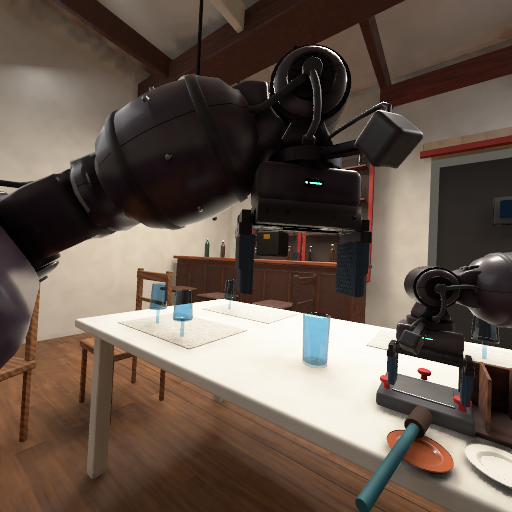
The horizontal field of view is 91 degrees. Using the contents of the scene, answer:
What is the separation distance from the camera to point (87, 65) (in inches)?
131.02

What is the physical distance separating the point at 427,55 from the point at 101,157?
4845mm

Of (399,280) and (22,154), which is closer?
(22,154)

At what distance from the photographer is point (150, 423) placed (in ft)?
5.329

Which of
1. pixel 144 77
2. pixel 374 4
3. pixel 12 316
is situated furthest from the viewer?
pixel 144 77

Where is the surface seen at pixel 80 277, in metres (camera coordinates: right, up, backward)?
(-2.318, -0.284, -3.332)

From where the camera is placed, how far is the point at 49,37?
3001mm

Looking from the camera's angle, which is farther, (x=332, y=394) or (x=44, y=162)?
(x=44, y=162)

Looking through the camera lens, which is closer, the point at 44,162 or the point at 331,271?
the point at 331,271

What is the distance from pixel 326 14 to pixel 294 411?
3230mm

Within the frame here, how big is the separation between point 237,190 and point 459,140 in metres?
4.365

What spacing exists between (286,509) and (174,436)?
749 mm

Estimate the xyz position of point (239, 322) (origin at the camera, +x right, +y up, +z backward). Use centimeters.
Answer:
(-8.7, -35.1, -133.1)

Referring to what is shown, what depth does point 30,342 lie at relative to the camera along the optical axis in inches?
56.09

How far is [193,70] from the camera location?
3160 millimetres

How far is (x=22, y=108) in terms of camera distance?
9.272ft

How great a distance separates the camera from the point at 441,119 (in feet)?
11.520

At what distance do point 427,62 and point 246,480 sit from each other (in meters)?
5.103

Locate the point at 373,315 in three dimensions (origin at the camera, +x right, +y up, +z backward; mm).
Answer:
(1822, -923, -3911)

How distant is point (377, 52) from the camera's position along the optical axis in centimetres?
287.3

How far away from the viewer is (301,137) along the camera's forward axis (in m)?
0.216

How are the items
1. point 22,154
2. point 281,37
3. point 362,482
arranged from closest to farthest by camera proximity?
point 362,482 < point 281,37 < point 22,154

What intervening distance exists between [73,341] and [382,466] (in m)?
3.648
